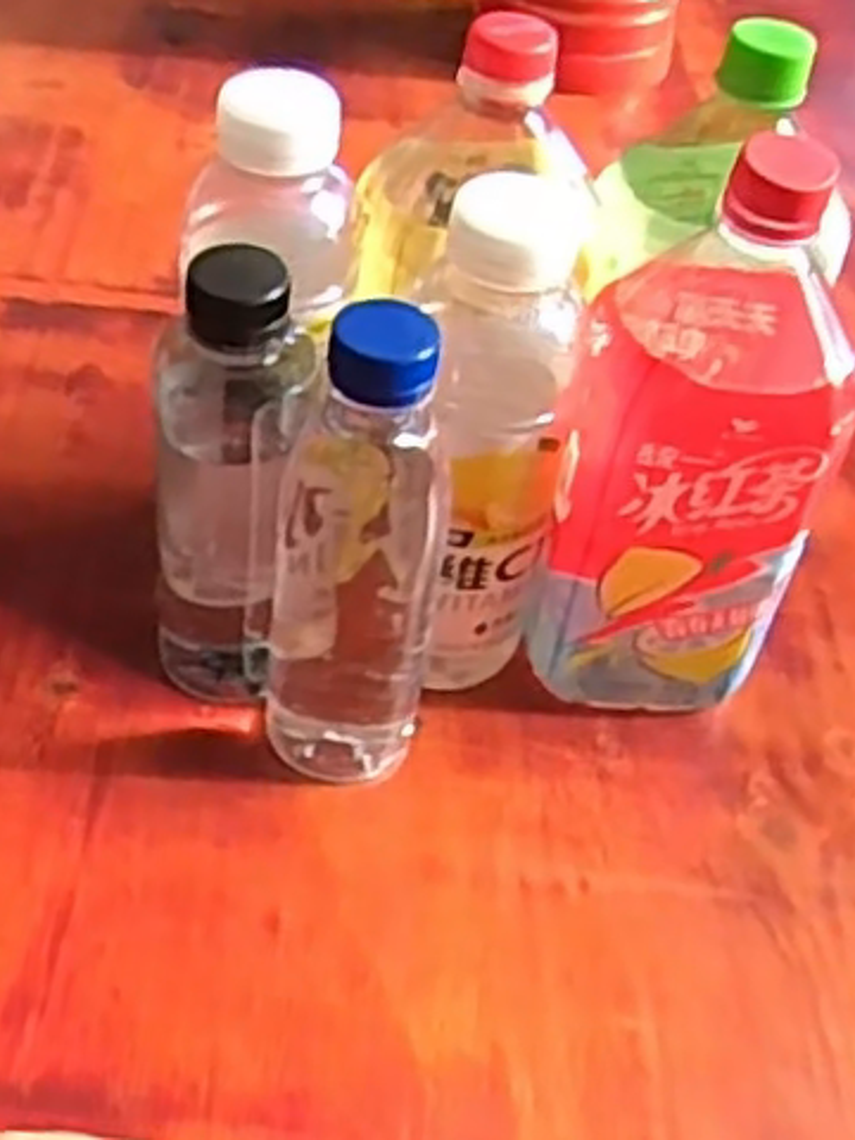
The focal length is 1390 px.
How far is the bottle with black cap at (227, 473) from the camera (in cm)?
47.9
